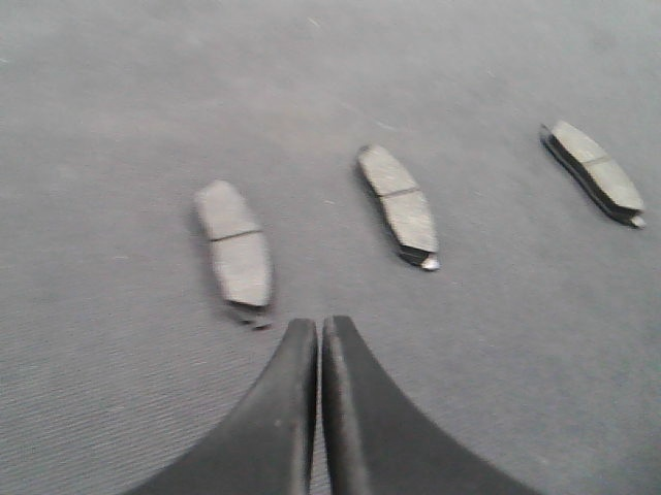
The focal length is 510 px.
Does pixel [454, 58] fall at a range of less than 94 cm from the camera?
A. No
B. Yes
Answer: B. Yes
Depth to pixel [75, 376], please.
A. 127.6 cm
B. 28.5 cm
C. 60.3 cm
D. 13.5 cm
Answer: B. 28.5 cm
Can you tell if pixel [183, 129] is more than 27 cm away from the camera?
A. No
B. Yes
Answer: B. Yes
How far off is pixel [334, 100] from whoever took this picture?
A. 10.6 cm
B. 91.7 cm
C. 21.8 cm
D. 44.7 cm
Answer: D. 44.7 cm
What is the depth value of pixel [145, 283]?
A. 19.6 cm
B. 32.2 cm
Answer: B. 32.2 cm
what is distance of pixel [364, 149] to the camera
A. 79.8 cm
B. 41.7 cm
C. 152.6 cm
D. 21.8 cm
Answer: B. 41.7 cm
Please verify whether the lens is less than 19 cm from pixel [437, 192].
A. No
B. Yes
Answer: A. No
